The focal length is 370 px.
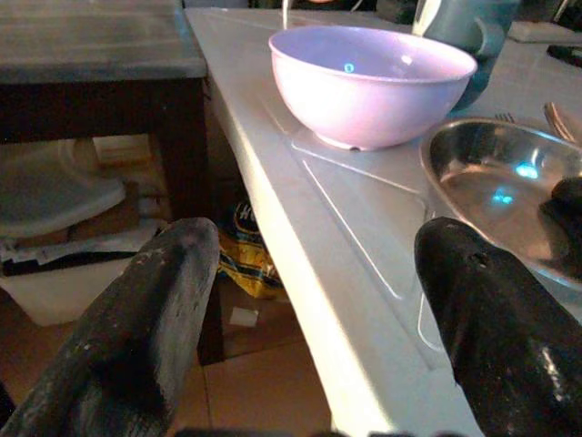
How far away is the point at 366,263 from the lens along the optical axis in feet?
0.608

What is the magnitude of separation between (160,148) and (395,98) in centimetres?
31.8

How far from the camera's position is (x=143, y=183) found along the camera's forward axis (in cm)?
86.6

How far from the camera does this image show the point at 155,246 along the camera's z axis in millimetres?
78

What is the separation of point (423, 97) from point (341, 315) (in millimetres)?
141

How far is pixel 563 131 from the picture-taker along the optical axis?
0.300 metres

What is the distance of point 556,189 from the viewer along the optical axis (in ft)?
0.735

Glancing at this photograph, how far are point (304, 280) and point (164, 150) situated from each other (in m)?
0.325

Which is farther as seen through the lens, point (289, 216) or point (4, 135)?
point (4, 135)

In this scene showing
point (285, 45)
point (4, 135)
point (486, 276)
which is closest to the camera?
point (486, 276)

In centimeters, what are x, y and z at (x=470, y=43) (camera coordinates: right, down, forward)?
(13.5, -13.4, 28.2)

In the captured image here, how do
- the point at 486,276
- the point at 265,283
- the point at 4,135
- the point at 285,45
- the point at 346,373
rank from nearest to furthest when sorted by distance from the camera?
the point at 486,276 < the point at 346,373 < the point at 285,45 < the point at 4,135 < the point at 265,283

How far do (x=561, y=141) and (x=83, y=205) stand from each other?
825mm

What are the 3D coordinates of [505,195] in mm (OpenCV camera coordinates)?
(132, -14, 230)

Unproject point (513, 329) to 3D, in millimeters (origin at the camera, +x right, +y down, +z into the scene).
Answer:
(37, 19, 62)

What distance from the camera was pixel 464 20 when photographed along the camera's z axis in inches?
10.96

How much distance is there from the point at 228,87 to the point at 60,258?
1.925 feet

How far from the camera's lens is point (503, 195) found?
230 millimetres

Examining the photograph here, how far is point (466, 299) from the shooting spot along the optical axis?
2.95 inches

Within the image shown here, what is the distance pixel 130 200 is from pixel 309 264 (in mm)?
753

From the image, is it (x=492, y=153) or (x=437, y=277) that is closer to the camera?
(x=437, y=277)

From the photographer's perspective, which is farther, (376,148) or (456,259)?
(376,148)

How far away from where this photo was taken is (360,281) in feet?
0.577
